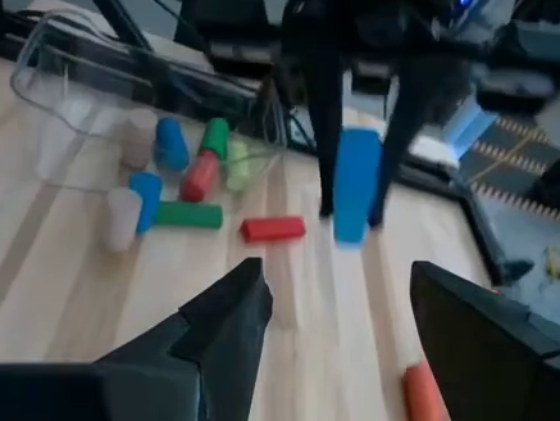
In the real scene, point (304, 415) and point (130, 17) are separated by 46.0 cm, point to point.
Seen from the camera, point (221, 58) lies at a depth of 21.3 cm.
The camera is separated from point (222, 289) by 8.6 cm.
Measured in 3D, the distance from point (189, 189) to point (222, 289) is 39.0 cm.
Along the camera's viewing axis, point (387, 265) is 54.5 cm out.
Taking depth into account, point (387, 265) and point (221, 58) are 40.3 cm apart.
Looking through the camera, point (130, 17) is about 48.1 cm away.
